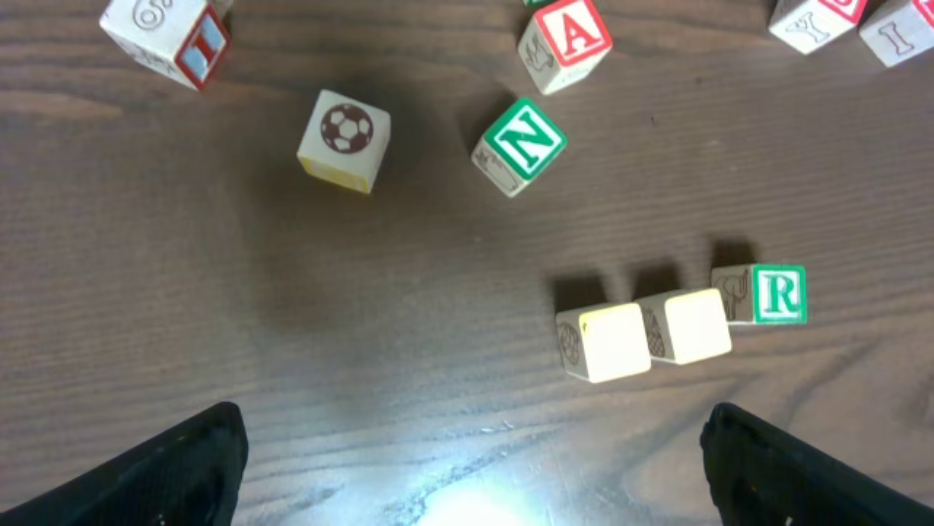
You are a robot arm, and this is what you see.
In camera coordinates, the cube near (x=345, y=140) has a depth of 19.4 centimetres.
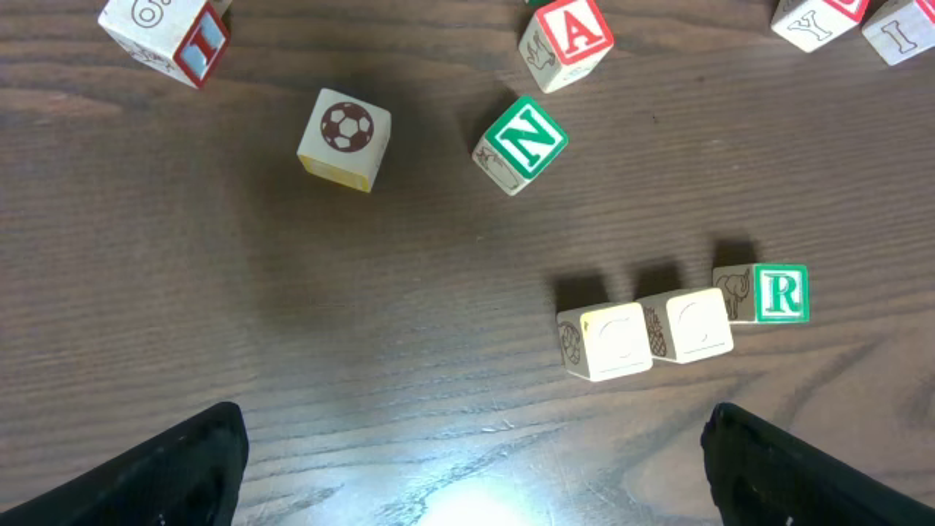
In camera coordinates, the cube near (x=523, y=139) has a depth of 20.7 centimetres.
